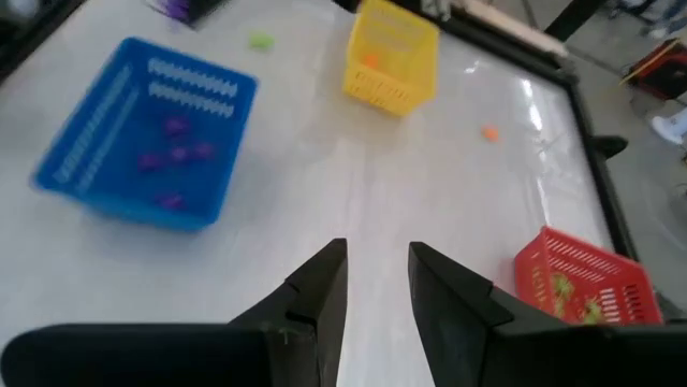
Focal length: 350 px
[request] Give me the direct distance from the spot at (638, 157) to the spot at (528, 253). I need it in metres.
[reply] Just about 2.776 m.
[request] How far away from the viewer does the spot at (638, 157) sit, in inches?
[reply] Depth: 95.9 in.
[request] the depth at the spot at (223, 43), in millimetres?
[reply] It's about 406 mm away.
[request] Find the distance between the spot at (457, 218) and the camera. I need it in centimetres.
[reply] I'd say 40.9 cm.
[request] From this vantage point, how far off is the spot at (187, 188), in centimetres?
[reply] 29.9 cm or so.
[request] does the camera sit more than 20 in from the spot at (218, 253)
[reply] no
